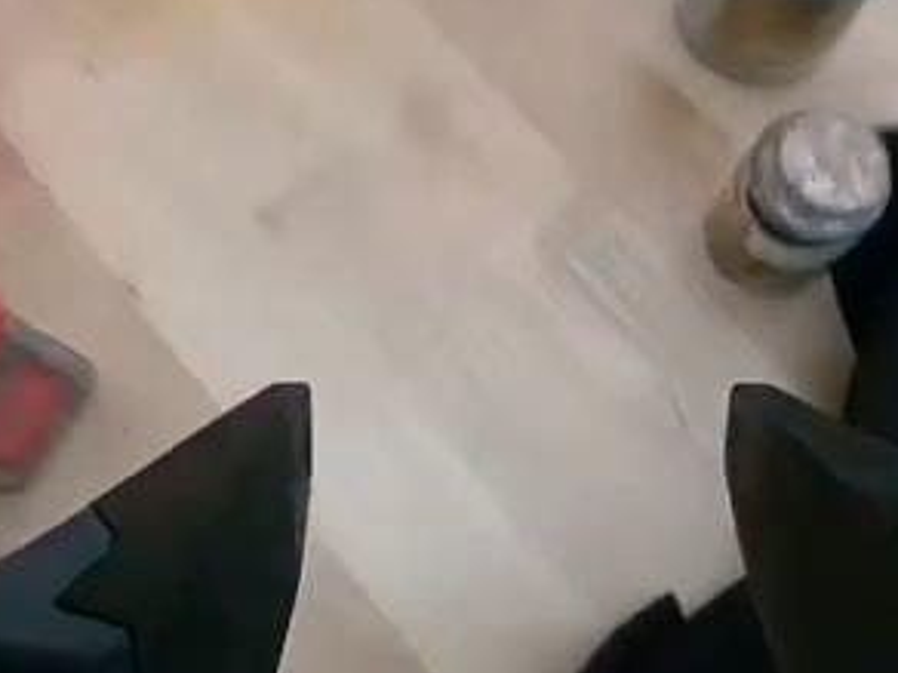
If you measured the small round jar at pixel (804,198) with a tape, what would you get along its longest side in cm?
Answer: Around 6.5 cm.
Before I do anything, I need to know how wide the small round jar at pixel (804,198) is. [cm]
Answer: Around 3.9 cm.
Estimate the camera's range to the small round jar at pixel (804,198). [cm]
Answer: Around 27.2 cm.
